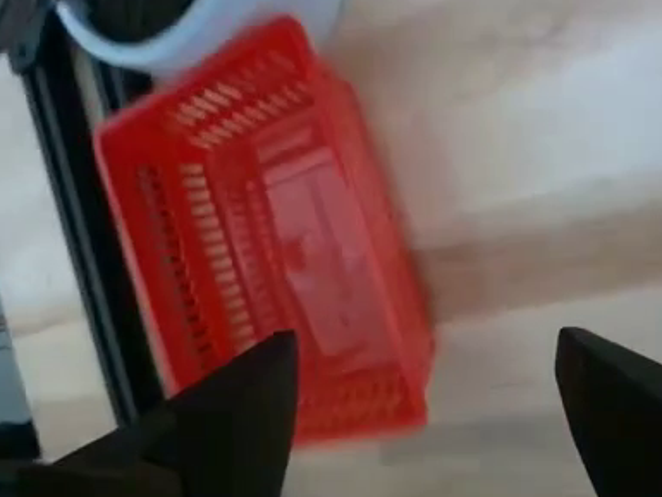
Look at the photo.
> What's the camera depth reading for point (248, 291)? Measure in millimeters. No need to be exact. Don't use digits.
two hundred eighty-five millimetres
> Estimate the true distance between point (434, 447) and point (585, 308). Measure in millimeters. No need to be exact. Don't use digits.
ninety-seven millimetres
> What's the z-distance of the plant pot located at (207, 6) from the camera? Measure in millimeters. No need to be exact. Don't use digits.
two hundred two millimetres
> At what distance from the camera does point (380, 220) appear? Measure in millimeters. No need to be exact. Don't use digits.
two hundred twenty-seven millimetres
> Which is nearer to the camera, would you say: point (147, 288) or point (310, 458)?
point (147, 288)
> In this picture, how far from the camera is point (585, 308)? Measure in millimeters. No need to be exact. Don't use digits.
two hundred seventeen millimetres
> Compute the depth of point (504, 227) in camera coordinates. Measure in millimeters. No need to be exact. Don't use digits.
two hundred twenty-nine millimetres
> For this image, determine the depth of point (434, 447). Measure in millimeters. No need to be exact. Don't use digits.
two hundred fifty-seven millimetres
